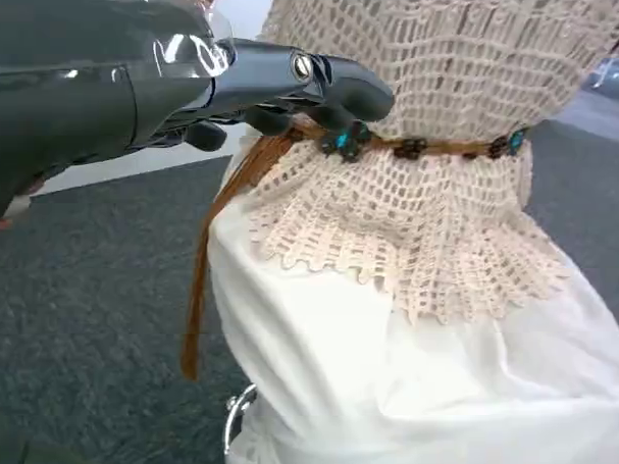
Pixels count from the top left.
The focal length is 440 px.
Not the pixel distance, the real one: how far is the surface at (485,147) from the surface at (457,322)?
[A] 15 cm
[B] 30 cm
A
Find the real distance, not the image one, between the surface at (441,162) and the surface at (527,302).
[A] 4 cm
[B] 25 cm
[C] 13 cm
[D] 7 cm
C
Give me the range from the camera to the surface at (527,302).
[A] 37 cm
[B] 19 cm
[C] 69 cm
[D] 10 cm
A
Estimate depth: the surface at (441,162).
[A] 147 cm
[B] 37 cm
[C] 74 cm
B
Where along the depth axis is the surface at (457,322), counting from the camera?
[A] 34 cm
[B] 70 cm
A
